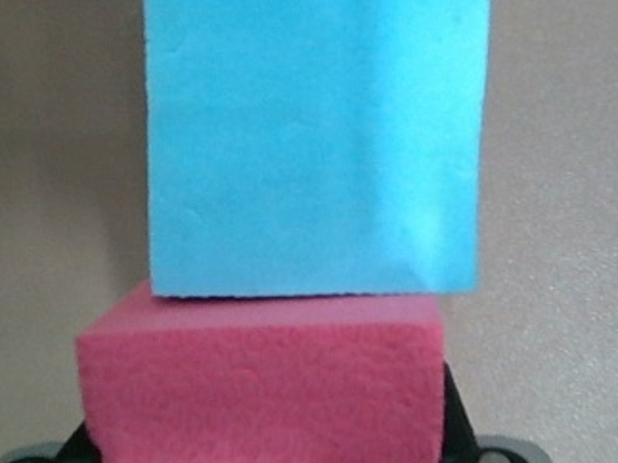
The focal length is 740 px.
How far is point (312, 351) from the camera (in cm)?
11.7
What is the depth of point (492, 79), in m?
0.185
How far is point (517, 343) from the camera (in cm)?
19.3
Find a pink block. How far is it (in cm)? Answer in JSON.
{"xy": [264, 431], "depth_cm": 11.8}
